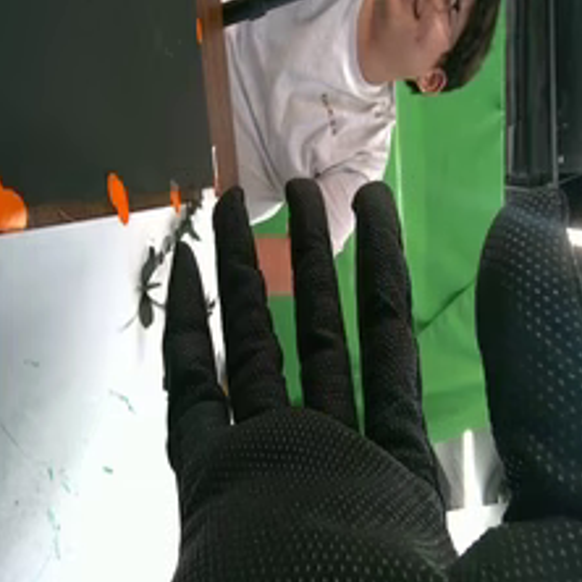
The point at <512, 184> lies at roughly 230 cm from the camera.
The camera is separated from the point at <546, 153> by 219 cm.
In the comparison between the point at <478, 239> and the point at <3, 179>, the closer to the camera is the point at <3, 179>.
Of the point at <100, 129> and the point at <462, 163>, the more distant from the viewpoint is the point at <462, 163>.
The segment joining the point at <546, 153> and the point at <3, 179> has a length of 296 cm.
